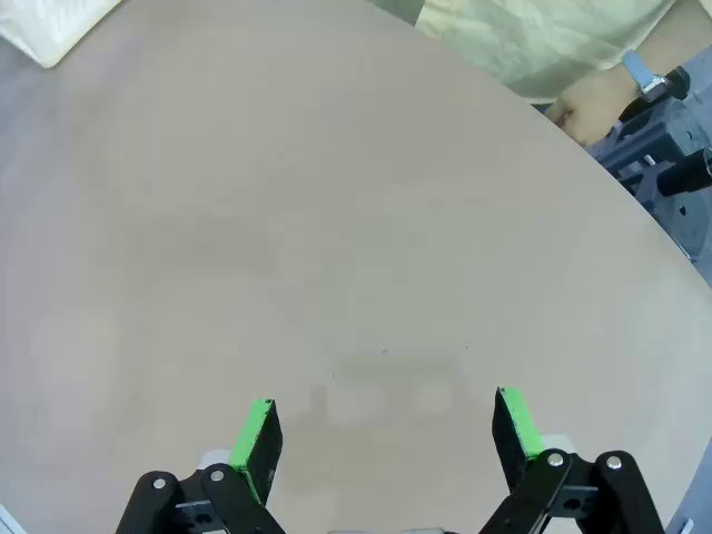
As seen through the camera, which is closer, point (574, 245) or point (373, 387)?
point (373, 387)

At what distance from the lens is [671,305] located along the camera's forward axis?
12.45 inches

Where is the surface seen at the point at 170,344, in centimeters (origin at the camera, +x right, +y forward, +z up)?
(-13.4, 26.6, -5.0)

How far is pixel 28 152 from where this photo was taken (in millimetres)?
279

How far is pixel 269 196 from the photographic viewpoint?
292 millimetres

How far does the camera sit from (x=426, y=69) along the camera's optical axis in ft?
1.074

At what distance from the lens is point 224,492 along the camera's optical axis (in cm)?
9.3

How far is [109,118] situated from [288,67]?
6.60 inches

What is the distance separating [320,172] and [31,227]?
0.857 ft

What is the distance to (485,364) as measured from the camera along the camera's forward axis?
28.6 centimetres

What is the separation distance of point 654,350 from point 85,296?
0.502 m

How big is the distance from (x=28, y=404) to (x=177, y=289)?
176 millimetres

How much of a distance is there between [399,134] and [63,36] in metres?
0.361

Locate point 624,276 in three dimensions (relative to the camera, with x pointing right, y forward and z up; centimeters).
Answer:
(24.7, 31.4, -0.1)

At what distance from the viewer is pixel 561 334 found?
11.67 inches

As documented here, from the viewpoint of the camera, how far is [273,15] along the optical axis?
325 mm

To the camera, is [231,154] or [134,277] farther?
[231,154]

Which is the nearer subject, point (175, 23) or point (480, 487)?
point (480, 487)

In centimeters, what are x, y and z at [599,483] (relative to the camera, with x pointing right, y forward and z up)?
(6.7, 8.6, -5.7)

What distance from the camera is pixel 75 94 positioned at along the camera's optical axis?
0.293m

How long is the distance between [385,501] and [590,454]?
0.594 feet
